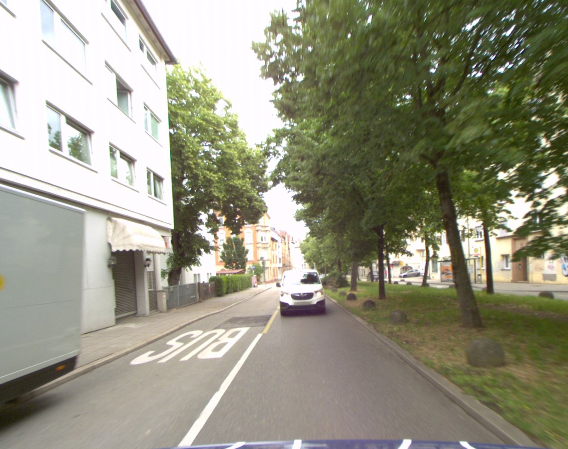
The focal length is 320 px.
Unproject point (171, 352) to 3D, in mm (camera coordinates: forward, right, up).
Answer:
(7711, -2793, -3143)

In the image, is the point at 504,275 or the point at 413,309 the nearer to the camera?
the point at 413,309

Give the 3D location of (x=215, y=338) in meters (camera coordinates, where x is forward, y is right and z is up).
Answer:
(9.11, -2.03, -3.30)

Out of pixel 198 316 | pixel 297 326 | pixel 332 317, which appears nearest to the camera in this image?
pixel 297 326

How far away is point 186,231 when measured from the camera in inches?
896

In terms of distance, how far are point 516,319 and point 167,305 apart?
575 inches

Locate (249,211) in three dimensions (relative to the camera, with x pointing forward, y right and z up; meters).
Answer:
(22.68, -2.40, 0.80)

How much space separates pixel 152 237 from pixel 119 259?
213 centimetres

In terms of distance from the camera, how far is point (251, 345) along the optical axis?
7758mm

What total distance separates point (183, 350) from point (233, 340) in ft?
4.44

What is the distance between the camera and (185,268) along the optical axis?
23.7 meters

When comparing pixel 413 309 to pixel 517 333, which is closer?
pixel 517 333

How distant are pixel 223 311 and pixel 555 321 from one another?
13.6 m

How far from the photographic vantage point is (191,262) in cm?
2308

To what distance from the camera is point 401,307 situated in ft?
36.7

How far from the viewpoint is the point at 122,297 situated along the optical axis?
1339cm

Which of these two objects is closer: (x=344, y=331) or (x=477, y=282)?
(x=344, y=331)

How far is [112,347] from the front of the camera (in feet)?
26.8

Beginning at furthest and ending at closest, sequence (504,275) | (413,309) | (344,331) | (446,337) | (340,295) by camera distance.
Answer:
(504,275)
(340,295)
(413,309)
(344,331)
(446,337)

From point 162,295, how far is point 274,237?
59.6m

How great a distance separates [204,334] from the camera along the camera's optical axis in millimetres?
9859

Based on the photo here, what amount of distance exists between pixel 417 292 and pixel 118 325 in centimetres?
1458

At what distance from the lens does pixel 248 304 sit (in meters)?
19.8
